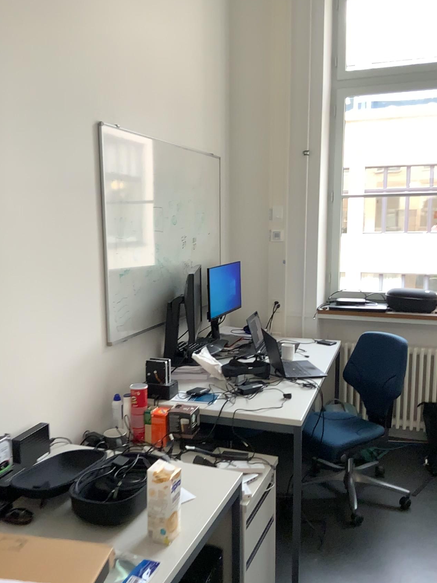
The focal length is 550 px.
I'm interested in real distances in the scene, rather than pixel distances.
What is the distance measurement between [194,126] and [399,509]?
2546 mm

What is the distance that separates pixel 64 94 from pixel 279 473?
70.9 inches

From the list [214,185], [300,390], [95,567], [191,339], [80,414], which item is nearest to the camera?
[95,567]

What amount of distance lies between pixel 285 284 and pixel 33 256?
232 cm

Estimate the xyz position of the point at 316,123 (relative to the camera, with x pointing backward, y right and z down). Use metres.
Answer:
(-3.91, 0.69, -1.18)

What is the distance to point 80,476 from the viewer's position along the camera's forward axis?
1738 mm

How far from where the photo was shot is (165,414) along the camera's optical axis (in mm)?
2425

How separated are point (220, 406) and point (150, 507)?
100 centimetres

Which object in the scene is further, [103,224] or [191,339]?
[191,339]

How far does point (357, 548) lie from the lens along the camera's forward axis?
2.67 meters

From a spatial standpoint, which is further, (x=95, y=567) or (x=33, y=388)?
(x=33, y=388)

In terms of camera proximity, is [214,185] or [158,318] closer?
[158,318]

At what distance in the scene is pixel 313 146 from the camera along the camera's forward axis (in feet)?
12.8

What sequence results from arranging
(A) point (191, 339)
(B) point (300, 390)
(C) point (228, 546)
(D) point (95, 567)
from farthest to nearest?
(A) point (191, 339) > (B) point (300, 390) > (C) point (228, 546) > (D) point (95, 567)

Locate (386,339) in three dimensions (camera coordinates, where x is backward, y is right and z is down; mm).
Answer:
(-3332, 1006, 285)

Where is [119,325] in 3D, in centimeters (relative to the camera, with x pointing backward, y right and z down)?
(-267, -48, 17)

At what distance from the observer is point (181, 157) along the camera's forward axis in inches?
130

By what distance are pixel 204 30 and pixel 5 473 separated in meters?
3.01

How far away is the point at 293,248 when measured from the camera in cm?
399

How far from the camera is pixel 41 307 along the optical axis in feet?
6.97

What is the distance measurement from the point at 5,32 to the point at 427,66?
297 cm

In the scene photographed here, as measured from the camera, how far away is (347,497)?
3.10 meters

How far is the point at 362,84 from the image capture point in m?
3.99
